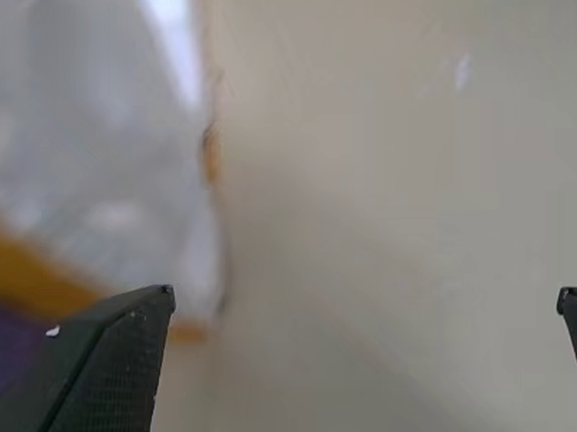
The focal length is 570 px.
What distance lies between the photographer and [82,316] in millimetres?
80

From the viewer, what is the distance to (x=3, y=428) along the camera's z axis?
0.199 feet

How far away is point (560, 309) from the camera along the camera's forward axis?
0.101m

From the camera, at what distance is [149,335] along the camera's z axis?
9.2cm

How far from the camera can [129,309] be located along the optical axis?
8.6 centimetres

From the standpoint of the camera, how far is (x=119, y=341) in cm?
7.9

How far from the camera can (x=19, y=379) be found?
0.221 feet

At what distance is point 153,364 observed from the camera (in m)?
0.092

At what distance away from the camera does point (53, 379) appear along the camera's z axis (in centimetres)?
6.6
